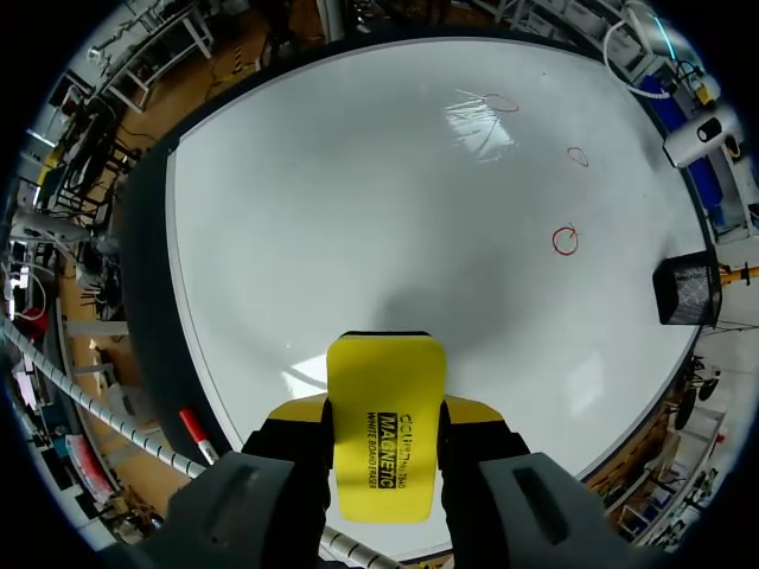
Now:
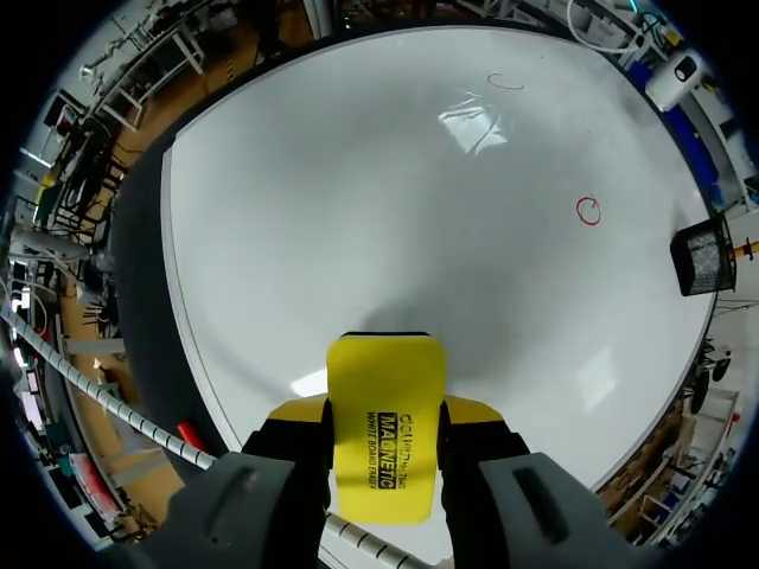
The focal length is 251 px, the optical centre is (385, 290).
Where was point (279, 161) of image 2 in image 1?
[284, 162]
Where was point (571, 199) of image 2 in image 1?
[564, 220]
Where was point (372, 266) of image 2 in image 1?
[367, 273]
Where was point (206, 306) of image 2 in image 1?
[209, 298]
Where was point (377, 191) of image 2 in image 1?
[377, 201]
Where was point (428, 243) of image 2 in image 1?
[421, 255]
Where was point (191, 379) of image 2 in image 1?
[191, 367]
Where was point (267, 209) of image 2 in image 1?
[271, 209]
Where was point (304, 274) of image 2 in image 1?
[303, 276]
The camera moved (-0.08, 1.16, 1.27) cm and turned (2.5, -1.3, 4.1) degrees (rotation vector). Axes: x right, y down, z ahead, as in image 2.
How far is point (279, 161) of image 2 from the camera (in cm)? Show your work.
Match in image 1: (284, 162)
Lens distortion: too large to triangulate
Depth ≈ 17.0 cm
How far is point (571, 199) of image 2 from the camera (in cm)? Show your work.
Match in image 1: (564, 220)
Lens distortion: too large to triangulate
Depth ≈ 15.6 cm
